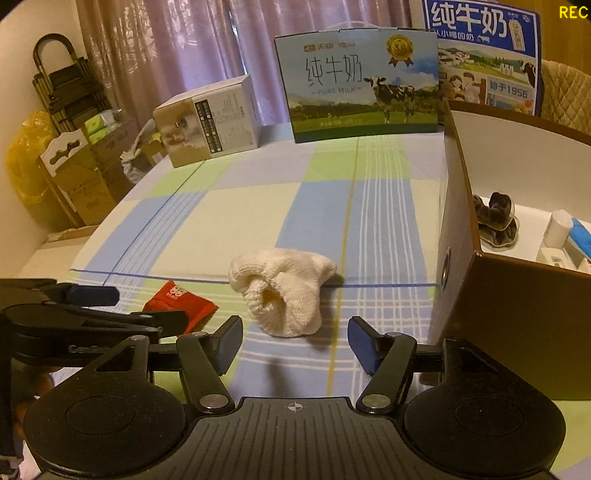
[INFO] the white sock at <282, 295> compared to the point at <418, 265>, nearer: white sock at <282, 295>
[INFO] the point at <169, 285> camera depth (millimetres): 243
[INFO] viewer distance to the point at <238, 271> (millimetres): 192
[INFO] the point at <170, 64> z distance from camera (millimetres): 1165
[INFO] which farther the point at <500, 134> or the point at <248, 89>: point at <248, 89>
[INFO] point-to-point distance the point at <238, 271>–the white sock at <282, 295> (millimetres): 39
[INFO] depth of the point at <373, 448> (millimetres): 42
